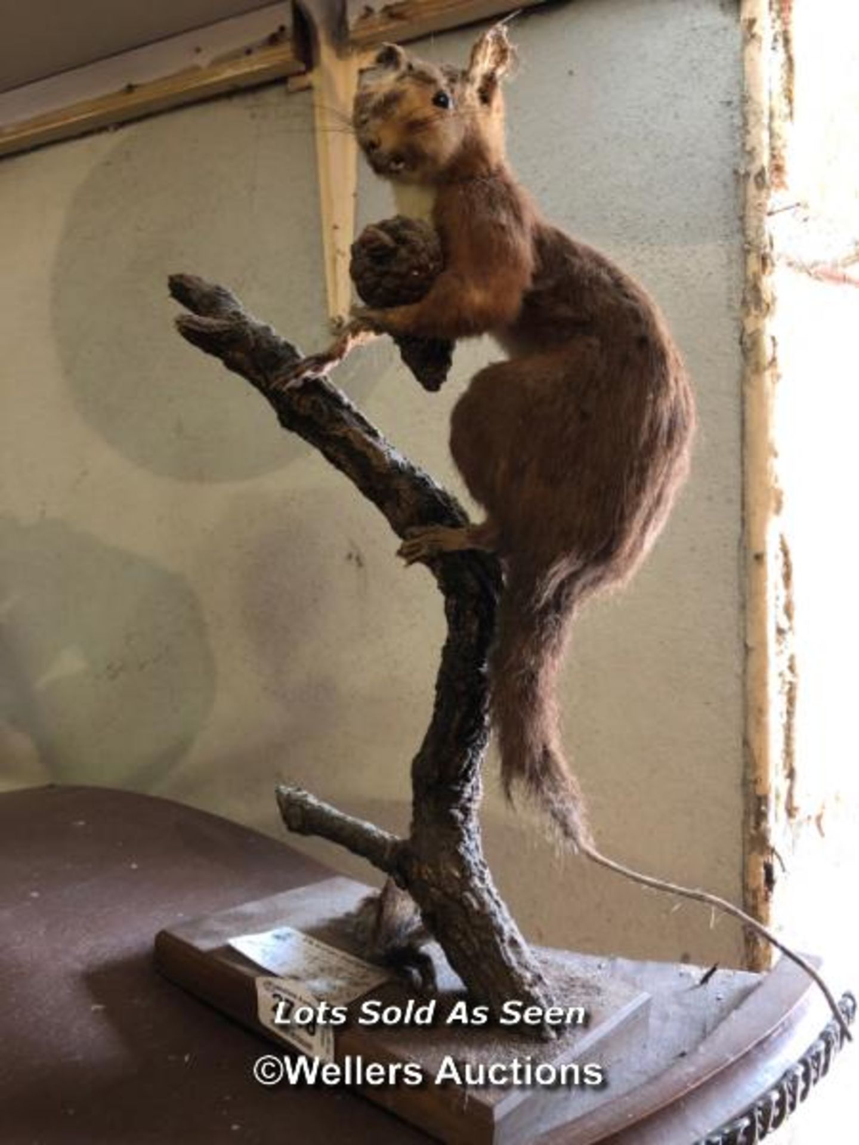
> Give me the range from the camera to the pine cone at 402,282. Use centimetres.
59.4 cm.
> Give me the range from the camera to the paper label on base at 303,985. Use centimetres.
65.3 cm.
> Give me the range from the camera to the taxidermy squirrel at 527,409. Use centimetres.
59.2 cm.
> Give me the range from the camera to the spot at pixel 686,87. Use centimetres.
88.4 cm.
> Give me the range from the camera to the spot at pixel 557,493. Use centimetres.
59.3 cm.
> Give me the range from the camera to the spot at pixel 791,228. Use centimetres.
87.5 cm.
